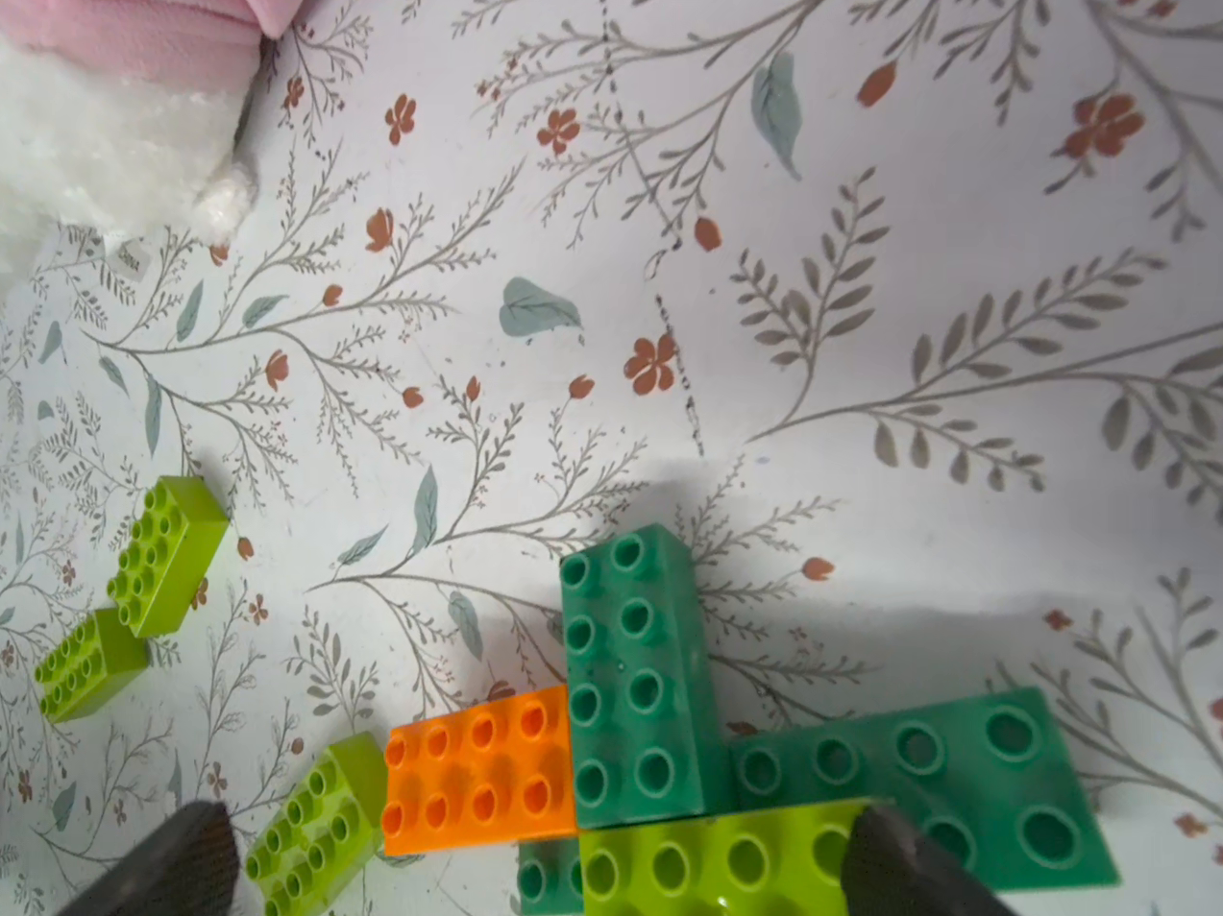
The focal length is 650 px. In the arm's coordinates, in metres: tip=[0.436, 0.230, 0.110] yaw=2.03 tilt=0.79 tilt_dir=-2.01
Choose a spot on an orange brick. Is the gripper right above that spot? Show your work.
Orange brick: pixel (480, 768)
Spot straight below the gripper: (675, 756)
Error right in the image ≈ -0.055 m
Error up in the image ≈ -0.011 m
Image right, in the arm's axes = (cos(yaw), sin(yaw)) = (cos(2.03), sin(2.03)) = (-0.443, 0.896)
Image up, in the arm's axes = (-sin(yaw), cos(yaw)) = (-0.896, -0.443)
Move = error right · image right + error up · image up = -0.055 · (-0.443, 0.896) + (-0.011) · (-0.896, -0.443) = (0.034, -0.044) m
Goal = tip + move = (0.436, 0.230) + (0.034, -0.044) = (0.470, 0.186) m
Length of the move = √(0.034² + (-0.044)²) = 0.056 m
Lined up (within 0.02 m)? 0.056 ≥ 0.02, so no
